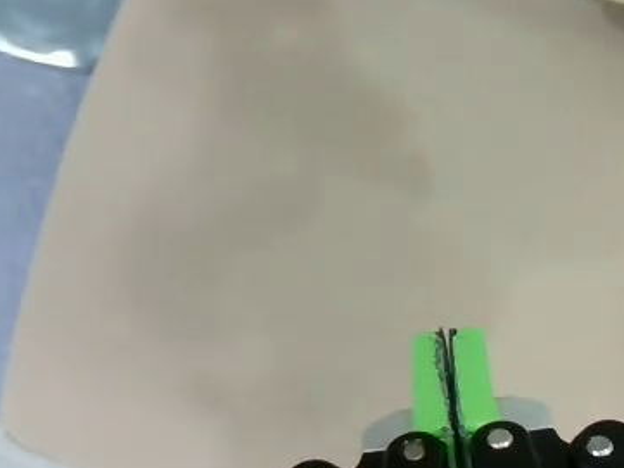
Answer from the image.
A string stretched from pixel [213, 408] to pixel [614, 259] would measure 269 mm.
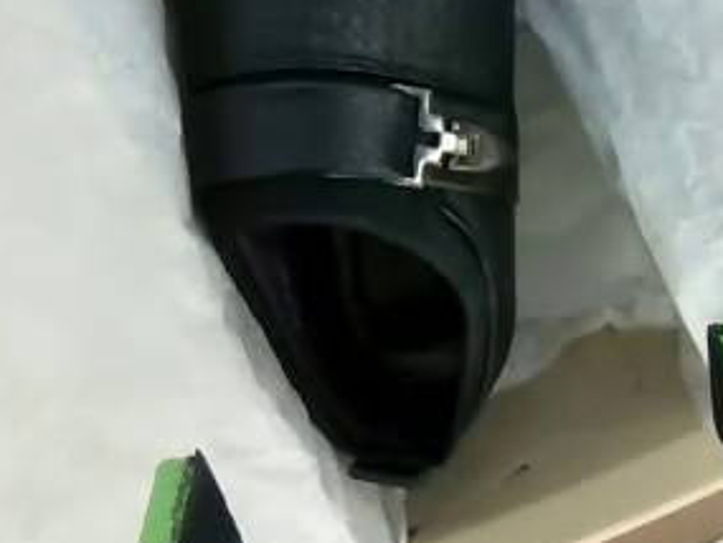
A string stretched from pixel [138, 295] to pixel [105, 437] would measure 44 mm.
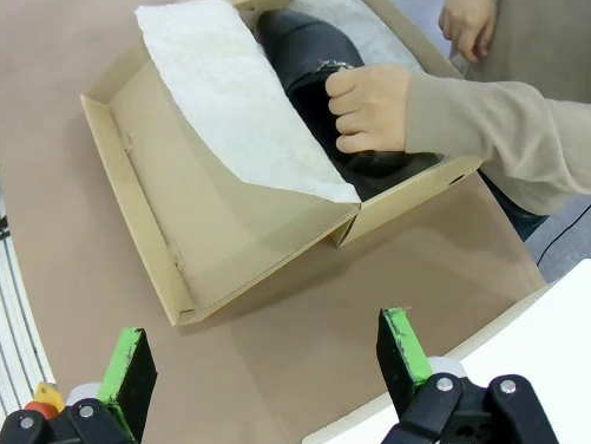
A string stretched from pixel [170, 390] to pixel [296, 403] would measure 175 mm.
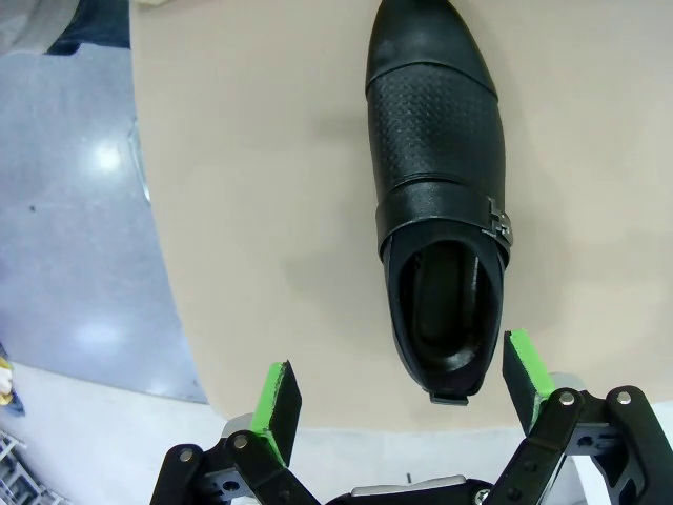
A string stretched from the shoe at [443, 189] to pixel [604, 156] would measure 153 mm.
